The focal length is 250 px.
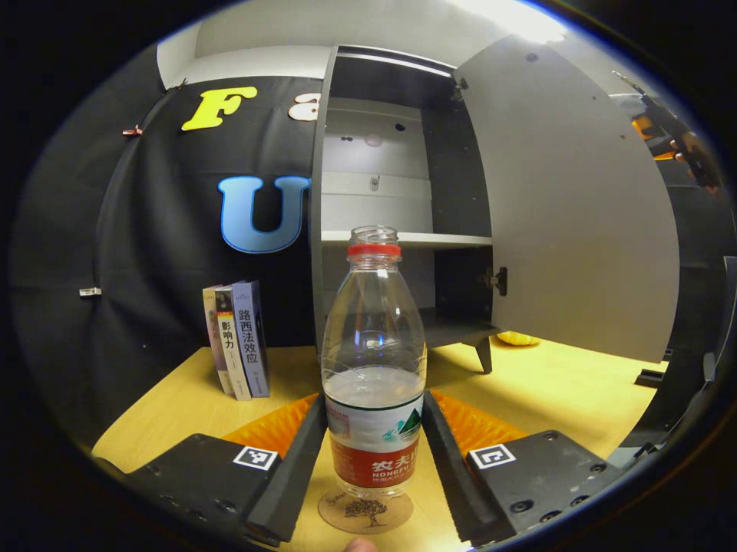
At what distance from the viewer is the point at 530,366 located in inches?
18.44

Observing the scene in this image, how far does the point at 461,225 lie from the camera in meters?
0.591

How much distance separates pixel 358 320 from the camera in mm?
127

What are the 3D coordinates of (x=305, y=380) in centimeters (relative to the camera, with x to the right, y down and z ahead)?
(-14.2, 26.5, 49.0)

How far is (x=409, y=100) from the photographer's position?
25.48 inches

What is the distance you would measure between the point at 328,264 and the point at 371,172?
1.144 ft

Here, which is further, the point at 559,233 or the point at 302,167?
the point at 302,167

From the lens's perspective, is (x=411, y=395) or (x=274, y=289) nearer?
(x=411, y=395)

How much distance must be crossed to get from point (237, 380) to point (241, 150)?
0.807 metres

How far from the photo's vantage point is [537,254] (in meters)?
0.349

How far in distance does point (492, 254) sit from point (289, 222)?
59.2 centimetres

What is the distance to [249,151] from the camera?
68.2cm

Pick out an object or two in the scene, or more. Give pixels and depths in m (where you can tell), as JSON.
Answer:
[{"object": "round cork coaster", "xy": [366, 513]}, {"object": "clear water bottle", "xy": [375, 345]}, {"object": "door", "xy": [579, 215]}, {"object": "grey cabinet", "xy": [382, 192], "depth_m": 0.672}]

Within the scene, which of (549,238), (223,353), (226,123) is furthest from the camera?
(226,123)

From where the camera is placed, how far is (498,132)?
0.392m

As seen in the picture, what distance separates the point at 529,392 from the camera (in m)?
0.362

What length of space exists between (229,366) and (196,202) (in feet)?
1.997

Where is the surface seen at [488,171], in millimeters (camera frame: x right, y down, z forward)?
(266, -267, 454)
